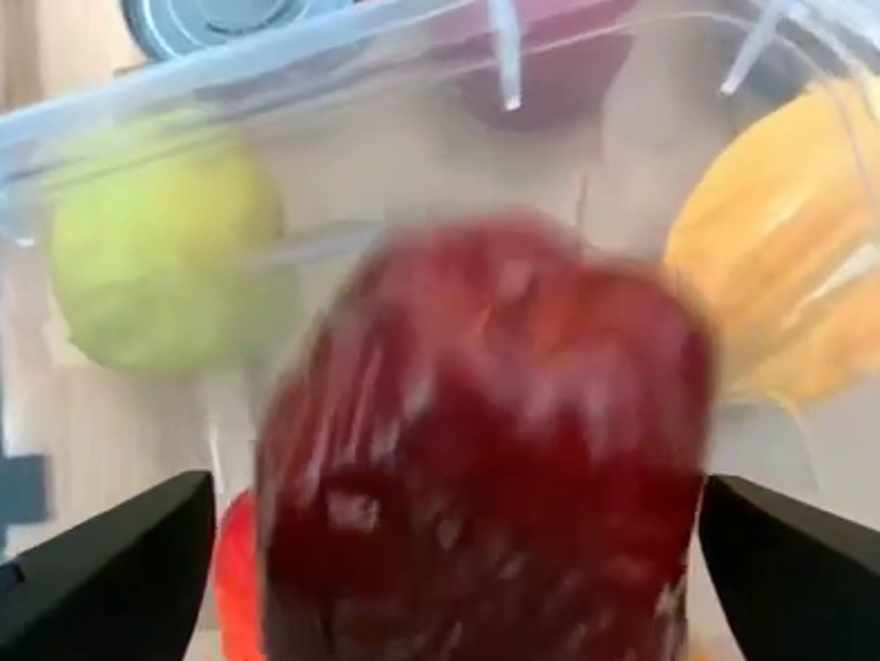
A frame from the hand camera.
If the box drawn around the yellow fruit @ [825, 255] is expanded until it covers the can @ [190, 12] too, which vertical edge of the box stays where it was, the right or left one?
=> right
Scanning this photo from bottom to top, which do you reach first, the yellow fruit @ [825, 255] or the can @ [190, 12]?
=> the yellow fruit
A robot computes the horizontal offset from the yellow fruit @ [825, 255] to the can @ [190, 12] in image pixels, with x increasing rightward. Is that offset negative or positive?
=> negative
